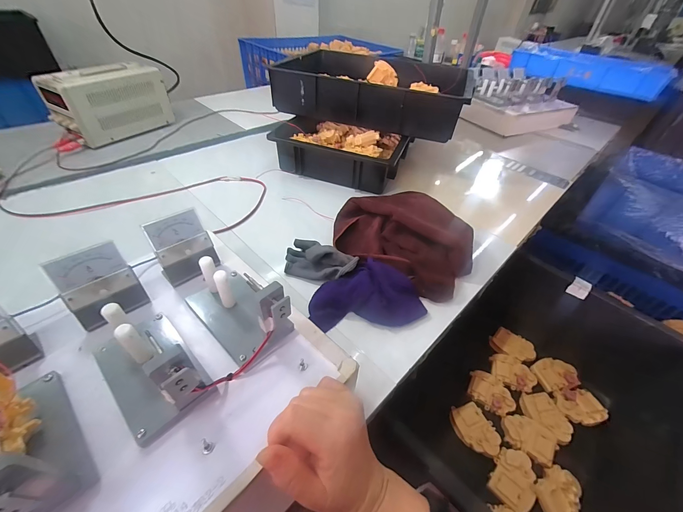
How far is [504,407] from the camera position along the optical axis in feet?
2.035

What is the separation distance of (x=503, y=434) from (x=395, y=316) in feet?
1.355

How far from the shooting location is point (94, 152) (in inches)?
28.44

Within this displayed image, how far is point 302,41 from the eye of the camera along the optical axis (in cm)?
171.6

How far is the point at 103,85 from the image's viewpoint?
0.713 meters

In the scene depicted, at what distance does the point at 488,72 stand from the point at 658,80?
637 mm

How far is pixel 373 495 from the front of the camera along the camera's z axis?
9.24 inches

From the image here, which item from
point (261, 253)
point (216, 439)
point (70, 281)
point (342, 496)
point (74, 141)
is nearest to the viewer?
point (342, 496)

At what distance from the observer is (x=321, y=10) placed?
220.7 cm

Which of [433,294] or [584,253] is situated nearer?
[433,294]

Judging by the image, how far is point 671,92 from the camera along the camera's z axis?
3.807ft

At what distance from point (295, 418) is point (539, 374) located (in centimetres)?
69.8

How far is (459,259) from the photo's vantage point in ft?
1.595

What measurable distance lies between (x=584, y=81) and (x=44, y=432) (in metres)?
1.825

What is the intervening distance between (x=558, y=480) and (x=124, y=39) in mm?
2208

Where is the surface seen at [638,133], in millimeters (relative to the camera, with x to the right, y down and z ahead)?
(1269, -525, 1236)

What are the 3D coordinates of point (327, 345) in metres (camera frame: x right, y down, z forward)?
(-0.016, 0.101, 0.324)

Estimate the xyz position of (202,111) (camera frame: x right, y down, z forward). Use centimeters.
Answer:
(-45.4, -47.2, 94.9)

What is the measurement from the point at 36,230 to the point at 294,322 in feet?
2.081

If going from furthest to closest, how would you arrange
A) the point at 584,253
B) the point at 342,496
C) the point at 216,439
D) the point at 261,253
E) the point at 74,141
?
the point at 584,253 → the point at 74,141 → the point at 261,253 → the point at 216,439 → the point at 342,496

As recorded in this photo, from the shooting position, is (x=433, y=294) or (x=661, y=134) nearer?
(x=433, y=294)

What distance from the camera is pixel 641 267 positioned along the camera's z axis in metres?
1.069

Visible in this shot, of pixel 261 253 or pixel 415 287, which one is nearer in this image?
pixel 415 287
